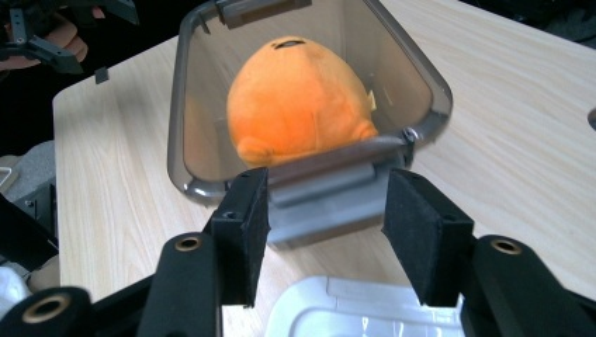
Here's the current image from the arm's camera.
Figure out whether the grey latch located at 324,195 or the plush located at 295,98 is nearer the camera.
The grey latch
From the camera, how far is the surface at 70,169? Answer in cm. Don't use digits.
Thirty-nine centimetres
So how far away from us is the surface at 31,288 in this picture? Answer in cm. Don't use digits.
Thirty-eight centimetres
Quick one: the surface at 333,245 or the surface at 144,166, which is farther out from the camera?
The surface at 144,166
Is the surface at 401,308 nearer to the camera than the surface at 308,243, or the other way round?
The surface at 401,308
